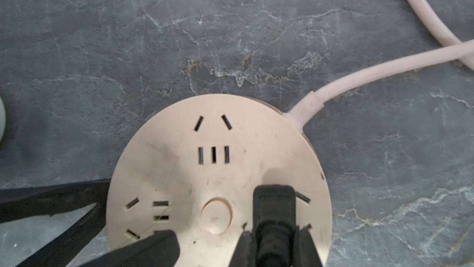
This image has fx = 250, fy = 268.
Question: To set a cup at the far right of the pair in the image, next to which object should it go, the round hub seen at 172,172 or the black plug seen at 273,207? Return JSON.
Answer: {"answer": "the black plug"}

Question: False or true: from the camera, it is false that the round hub seen at 172,172 is left of the black plug seen at 273,207? Return JSON.
Answer: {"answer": "false"}

